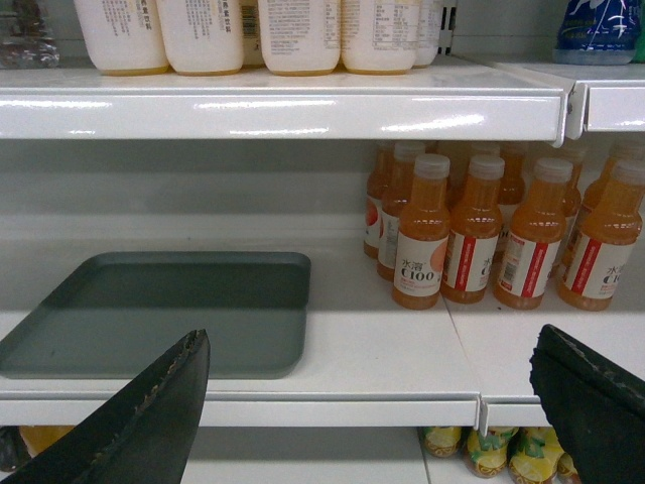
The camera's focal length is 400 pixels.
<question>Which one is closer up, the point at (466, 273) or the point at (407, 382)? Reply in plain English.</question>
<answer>Checking the point at (466, 273) against the point at (407, 382), the one with less depth is the point at (407, 382).</answer>
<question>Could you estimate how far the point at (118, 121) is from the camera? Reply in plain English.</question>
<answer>The depth of the point at (118, 121) is 0.252 m.</answer>
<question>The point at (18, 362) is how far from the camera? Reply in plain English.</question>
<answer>From the lens, the point at (18, 362) is about 0.440 m away.</answer>
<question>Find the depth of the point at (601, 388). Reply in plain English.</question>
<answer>From the viewpoint of this photo, the point at (601, 388) is 0.078 m away.</answer>
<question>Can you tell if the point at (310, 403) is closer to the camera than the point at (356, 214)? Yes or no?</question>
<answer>Yes.</answer>
